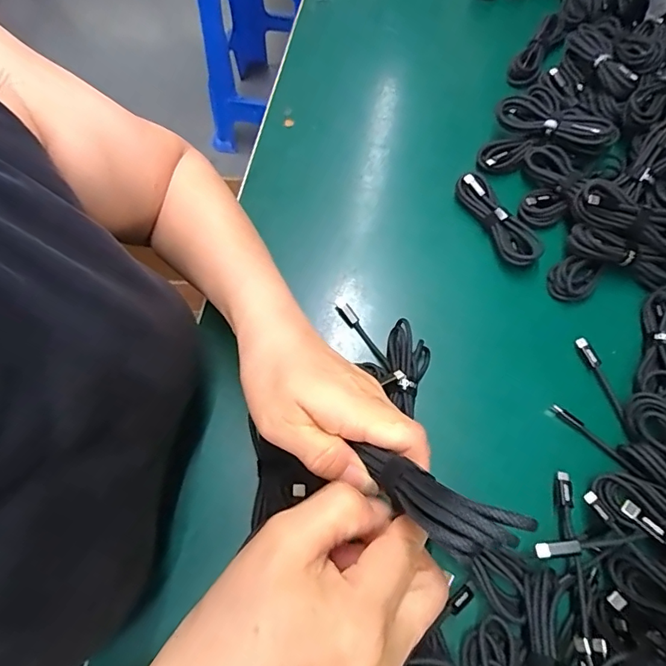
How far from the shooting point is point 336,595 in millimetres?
172

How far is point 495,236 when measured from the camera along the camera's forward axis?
450 mm

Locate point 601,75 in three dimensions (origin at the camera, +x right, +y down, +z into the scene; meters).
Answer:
(0.280, -0.268, 0.495)

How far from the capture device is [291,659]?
0.17 meters

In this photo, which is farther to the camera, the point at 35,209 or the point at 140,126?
the point at 140,126

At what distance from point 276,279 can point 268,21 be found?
60.45 inches

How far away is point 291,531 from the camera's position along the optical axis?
0.628 feet

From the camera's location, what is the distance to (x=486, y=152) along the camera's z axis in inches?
19.24

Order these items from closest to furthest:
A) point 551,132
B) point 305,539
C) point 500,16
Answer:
point 305,539 < point 551,132 < point 500,16

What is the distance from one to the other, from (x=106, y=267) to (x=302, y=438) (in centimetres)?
14.1

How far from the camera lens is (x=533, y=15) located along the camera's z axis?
0.63 meters

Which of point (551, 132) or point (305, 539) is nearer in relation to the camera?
point (305, 539)

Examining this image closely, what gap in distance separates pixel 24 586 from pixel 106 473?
0.06 meters

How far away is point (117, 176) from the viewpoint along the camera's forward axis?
0.30 metres

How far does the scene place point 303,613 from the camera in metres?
0.17

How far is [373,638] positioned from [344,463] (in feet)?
0.26

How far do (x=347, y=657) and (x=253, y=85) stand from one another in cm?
183.7

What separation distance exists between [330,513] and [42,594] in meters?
0.15

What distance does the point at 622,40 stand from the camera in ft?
1.72

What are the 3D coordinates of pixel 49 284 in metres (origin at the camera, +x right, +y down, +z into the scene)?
(-0.132, -0.023, 0.222)

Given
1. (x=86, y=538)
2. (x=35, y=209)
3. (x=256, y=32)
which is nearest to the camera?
(x=35, y=209)

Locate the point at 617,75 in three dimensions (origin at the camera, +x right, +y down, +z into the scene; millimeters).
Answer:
(289, -261, 482)

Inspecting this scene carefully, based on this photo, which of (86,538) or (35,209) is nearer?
(35,209)
